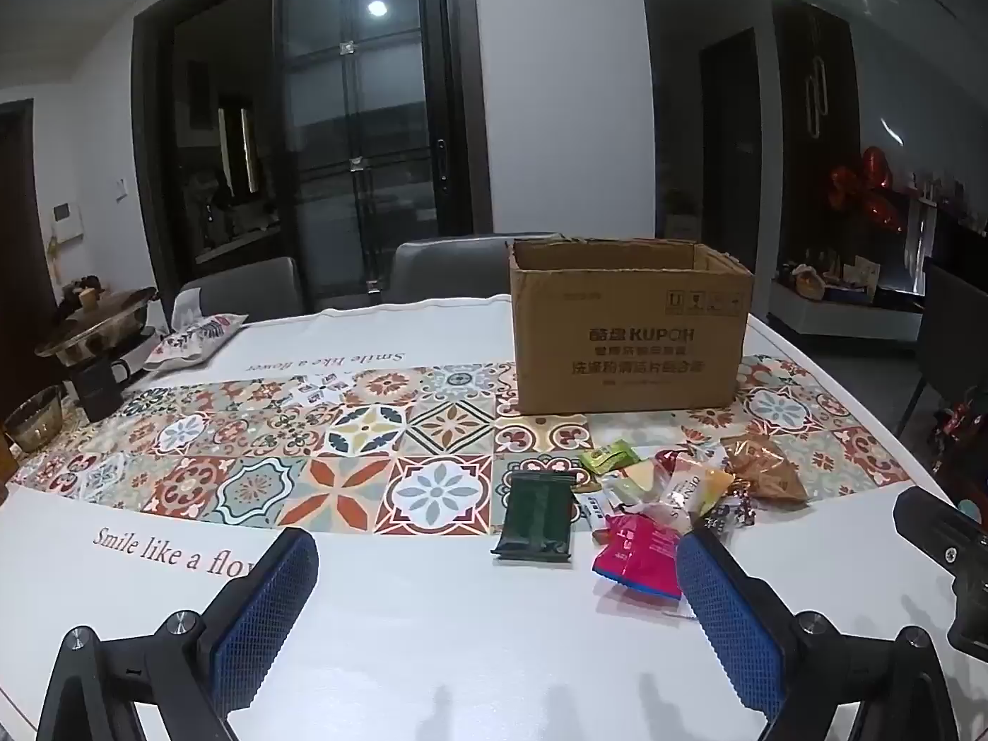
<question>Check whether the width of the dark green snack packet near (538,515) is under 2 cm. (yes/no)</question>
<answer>no</answer>
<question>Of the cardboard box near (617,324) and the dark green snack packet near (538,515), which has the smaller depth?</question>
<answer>the dark green snack packet</answer>
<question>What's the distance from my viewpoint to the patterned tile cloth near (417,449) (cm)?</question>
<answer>roughly 40.1 cm</answer>
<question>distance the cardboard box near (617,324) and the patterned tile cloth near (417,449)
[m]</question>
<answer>roughly 0.216 m</answer>
